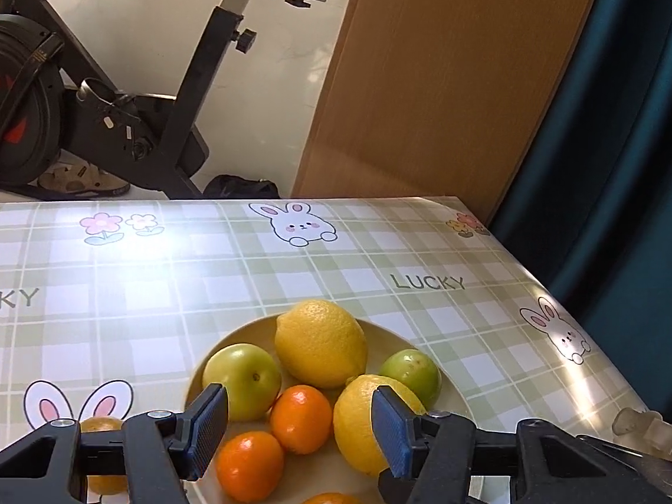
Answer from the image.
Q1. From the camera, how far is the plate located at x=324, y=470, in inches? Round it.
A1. 10 inches

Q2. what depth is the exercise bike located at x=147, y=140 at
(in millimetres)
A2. 947 millimetres

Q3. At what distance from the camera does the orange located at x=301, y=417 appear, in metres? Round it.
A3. 0.24 metres

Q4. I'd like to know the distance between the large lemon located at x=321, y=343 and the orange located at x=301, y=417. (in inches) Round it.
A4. 2 inches

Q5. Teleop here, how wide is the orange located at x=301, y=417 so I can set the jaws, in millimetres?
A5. 35 millimetres

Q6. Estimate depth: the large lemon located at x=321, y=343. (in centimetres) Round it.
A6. 27 centimetres

